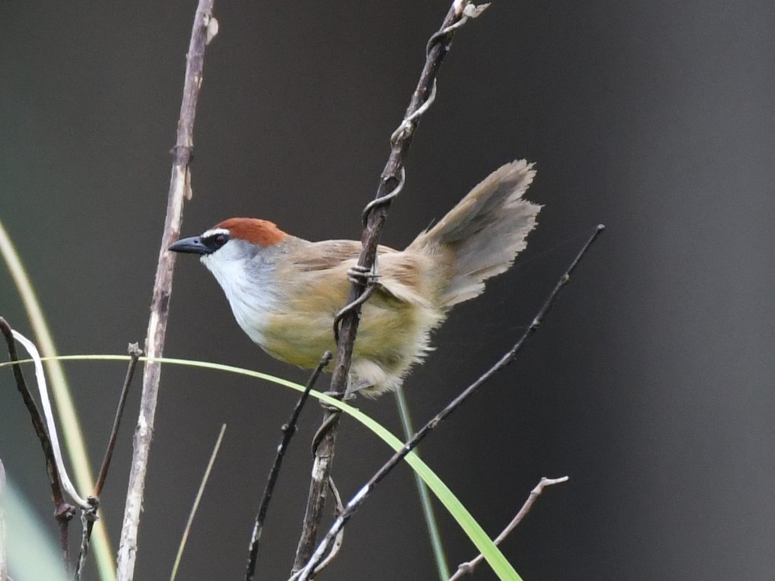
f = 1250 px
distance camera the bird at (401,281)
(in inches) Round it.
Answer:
~19 inches.
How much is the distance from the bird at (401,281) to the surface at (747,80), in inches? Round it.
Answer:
~8 inches.
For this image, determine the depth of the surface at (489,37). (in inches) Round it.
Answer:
~23 inches.
